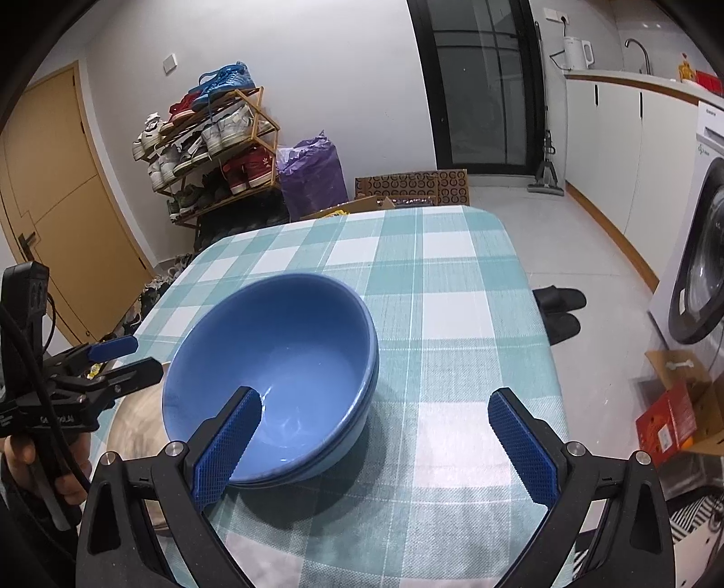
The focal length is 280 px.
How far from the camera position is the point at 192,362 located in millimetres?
197

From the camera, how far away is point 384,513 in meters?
0.169

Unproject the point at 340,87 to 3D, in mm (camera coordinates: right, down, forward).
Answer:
(-140, -916, 849)

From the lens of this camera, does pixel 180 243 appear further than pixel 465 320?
Yes

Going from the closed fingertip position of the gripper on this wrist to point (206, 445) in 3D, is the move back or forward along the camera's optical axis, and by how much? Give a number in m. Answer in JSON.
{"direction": "back", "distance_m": 0.062}

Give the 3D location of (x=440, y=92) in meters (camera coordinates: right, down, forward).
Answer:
(0.395, -1.340, 1.258)

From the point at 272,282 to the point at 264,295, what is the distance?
1.5cm

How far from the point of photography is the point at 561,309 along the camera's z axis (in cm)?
78.9

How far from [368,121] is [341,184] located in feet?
0.992

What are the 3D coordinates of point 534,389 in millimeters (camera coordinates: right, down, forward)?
(144, 69, 216)

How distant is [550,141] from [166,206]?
2553mm

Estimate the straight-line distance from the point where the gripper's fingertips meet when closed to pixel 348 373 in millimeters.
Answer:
100

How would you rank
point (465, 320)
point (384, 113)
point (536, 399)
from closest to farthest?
point (536, 399)
point (465, 320)
point (384, 113)

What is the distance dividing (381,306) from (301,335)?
0.381ft

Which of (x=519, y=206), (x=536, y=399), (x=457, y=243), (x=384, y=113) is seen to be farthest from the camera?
(x=519, y=206)

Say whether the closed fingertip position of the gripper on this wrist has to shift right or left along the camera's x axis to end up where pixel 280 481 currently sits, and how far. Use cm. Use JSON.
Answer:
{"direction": "left", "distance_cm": 5.0}

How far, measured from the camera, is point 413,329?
0.973ft

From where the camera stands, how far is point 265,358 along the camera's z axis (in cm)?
24.9

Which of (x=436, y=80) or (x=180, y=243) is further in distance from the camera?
(x=180, y=243)

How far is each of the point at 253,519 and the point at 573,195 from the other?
210.2cm

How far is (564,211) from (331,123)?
4.467 feet

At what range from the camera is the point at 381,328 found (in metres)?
0.306

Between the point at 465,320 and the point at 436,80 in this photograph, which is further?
the point at 436,80

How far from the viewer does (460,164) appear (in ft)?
5.265

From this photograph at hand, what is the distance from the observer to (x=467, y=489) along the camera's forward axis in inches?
6.72

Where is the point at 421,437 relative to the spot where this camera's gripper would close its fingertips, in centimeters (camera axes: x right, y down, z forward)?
(3.7, 6.6, 8.1)

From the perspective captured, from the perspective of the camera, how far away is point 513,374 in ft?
0.764
